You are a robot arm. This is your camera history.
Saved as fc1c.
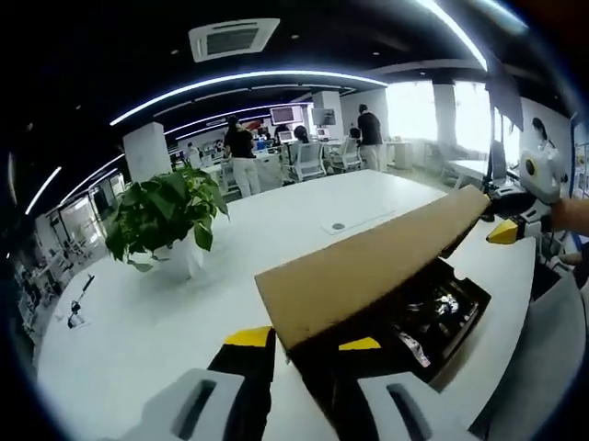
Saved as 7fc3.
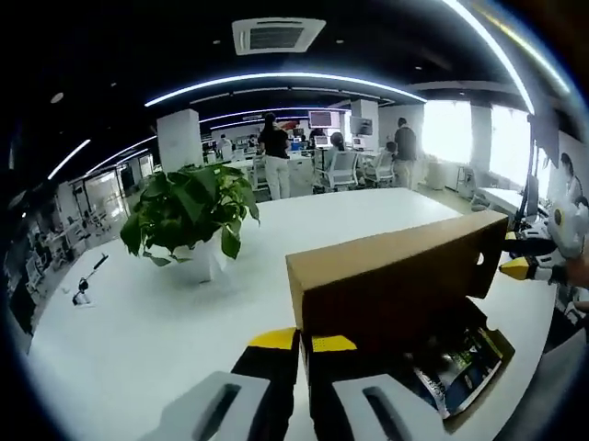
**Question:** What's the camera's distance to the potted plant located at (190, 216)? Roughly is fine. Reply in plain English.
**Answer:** That's 12 inches.

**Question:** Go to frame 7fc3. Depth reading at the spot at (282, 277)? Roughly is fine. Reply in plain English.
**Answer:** Depth: 18 inches.

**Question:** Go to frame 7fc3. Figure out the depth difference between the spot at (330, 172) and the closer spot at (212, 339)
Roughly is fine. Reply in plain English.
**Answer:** Around 87 inches deeper.

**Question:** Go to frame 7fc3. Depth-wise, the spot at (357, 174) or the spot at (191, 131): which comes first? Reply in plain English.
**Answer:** The spot at (357, 174) is closest.

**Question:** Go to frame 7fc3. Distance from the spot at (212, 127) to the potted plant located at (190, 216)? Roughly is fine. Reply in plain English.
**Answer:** Roughly 251 inches in a straight line.

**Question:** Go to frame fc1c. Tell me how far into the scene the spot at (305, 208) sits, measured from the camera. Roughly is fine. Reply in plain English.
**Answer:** Maybe 30 inches.

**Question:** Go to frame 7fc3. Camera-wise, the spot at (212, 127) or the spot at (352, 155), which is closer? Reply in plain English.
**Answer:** The spot at (352, 155), I think.

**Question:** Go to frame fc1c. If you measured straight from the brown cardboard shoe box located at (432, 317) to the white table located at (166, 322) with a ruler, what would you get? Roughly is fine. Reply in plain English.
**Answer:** Looks like 20 inches.

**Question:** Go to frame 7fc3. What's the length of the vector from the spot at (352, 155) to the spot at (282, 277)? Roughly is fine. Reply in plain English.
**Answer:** Just about 98 inches.

